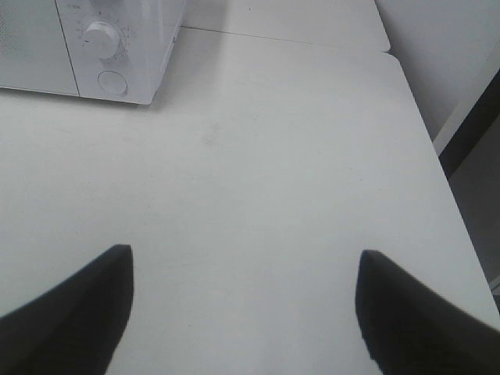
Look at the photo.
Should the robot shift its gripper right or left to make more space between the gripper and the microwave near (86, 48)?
right
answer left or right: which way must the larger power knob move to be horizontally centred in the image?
right
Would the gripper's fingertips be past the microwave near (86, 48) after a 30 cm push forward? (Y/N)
N.
